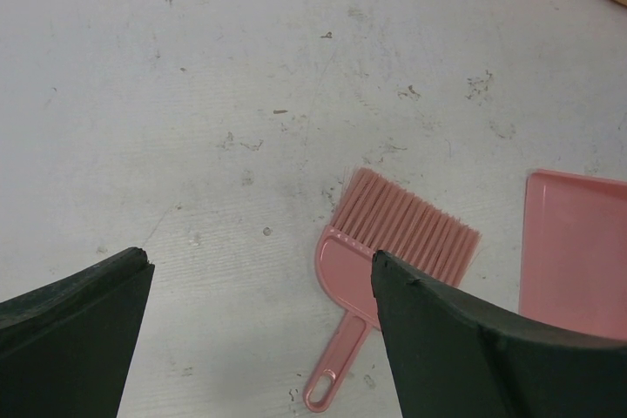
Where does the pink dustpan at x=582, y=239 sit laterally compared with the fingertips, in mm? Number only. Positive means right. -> +278
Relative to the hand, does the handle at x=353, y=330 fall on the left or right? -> right
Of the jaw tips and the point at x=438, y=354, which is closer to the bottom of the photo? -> the point at x=438, y=354
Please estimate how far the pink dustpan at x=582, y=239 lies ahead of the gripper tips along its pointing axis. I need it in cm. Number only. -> 11.2
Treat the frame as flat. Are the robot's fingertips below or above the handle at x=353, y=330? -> above
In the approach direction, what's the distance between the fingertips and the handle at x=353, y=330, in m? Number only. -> 0.039
